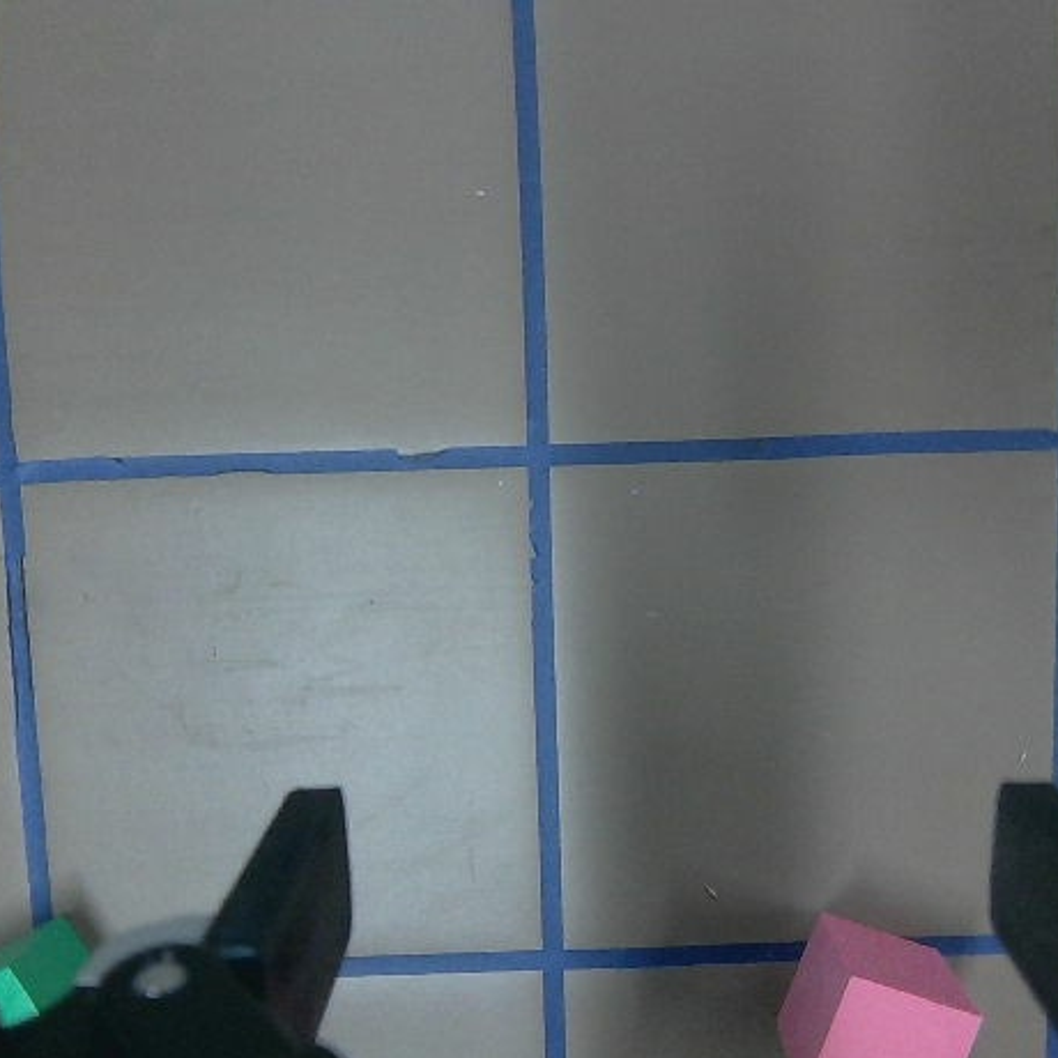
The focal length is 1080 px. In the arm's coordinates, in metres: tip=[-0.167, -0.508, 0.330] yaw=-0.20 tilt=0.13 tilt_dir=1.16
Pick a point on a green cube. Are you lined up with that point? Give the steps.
Green cube: at (24, 976)
Spot straight below the gripper: (615, 577)
Offset right in the image ~ -0.255 m
Offset up in the image ~ -0.161 m
Image right, in the arm's axes = (cos(yaw), sin(yaw)) = (cos(-0.20), sin(-0.20)) = (0.980, -0.199)
Image up, in the arm's axes = (-sin(yaw), cos(yaw)) = (0.199, 0.980)
Move = offset right * image right + offset up * image up = -0.255 * (0.980, -0.199) + (-0.161) * (0.199, 0.980) = (-0.282, -0.107) m
New position = tip + move = (-0.167, -0.508) + (-0.282, -0.107) = (-0.449, -0.615) m
Length of the move = sqrt((-0.282)**2 + (-0.107)**2) = 0.302 m
Lined up (within 0.02 m)? 0.302 >= 0.02, so no
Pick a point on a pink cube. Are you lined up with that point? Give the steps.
Pink cube: at (877, 1022)
Spot straight below the gripper: (615, 577)
Offset right in the image ~ 0.104 m
Offset up in the image ~ -0.181 m
Image right, in the arm's axes = (cos(yaw), sin(yaw)) = (cos(-0.20), sin(-0.20)) = (0.980, -0.199)
Image up, in the arm's axes = (-sin(yaw), cos(yaw)) = (0.199, 0.980)
Move = offset right * image right + offset up * image up = 0.104 * (0.980, -0.199) + (-0.181) * (0.199, 0.980) = (0.066, -0.198) m
New position = tip + move = (-0.167, -0.508) + (0.066, -0.198) = (-0.101, -0.706) m
Length of the move = sqrt(0.066**2 + (-0.198)**2) = 0.209 m
Lined up (within 0.02 m)? 0.209 >= 0.02, so no
